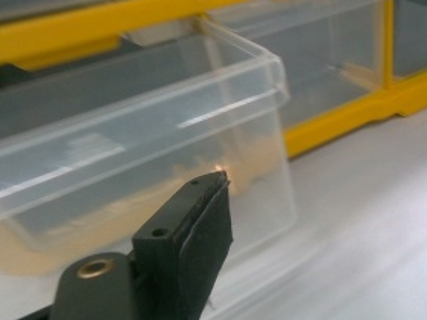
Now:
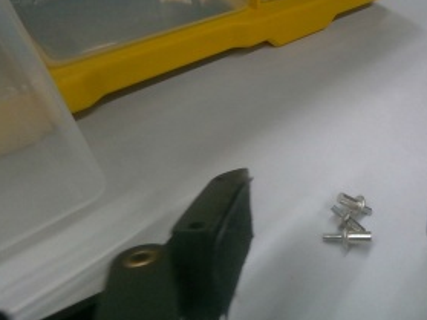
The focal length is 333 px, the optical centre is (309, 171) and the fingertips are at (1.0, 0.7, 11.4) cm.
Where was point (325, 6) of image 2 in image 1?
out of view
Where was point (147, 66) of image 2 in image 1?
[308, 139]
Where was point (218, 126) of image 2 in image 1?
[361, 180]
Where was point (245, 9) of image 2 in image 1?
[379, 91]
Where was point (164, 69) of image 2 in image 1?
[319, 141]
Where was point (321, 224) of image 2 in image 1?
out of view
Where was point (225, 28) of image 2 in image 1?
[364, 107]
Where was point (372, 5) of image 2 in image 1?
out of view
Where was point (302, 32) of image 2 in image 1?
[426, 103]
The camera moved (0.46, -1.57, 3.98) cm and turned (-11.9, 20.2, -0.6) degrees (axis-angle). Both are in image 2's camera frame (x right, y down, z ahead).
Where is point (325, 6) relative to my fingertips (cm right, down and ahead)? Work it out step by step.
Match in image 1: out of view, so can't triangulate
Depth by eye ~ 23.1 cm
Right of the camera = (x - centre x) * depth / focal length = (325 - 309) * 23.1 / 333 = 1.1 cm
Down from the camera = (y - centre y) * depth / focal length = (6 - 171) * 23.1 / 333 = -11.4 cm
Offset = (right, down, depth) - fingertips = (1.1, -11.4, 23.1) - (1.0, 0.7, 11.4) = (0.1, -12.1, 11.7) cm
Between the fingers? no
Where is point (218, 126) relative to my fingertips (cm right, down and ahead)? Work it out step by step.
Match in image 1: (361, 180)
Lens distortion: small
With the camera's turn undone = (361, 180) rotated by (11.9, -20.2, 0.6) degrees = (242, 109)
Disparity in x = 242 - 218 = 24 px
Pixels from centre = 242 - 309 = -67 px
Depth = (focal length * move right - pixels from centre * move ahead) / disparity = (333 * 0.46 - (-67) * 3.98) / 24 = (153.18 - (-266.66)) / 24 = 419.84 / 24 = 17.5 cm
Right of the camera = (x - centre x) * depth / focal length = (218 - 309) * 17.5 / 333 = -4.8 cm
Down from the camera = (y - centre y) * depth / focal length = (126 - 171) * 17.5 / 333 = -2.4 cm
Offset = (right, down, depth) - fingertips = (-4.8, -2.4, 17.5) - (1.0, 0.7, 11.4) = (-5.8, -3.1, 6.1) cm
Between the fingers? no
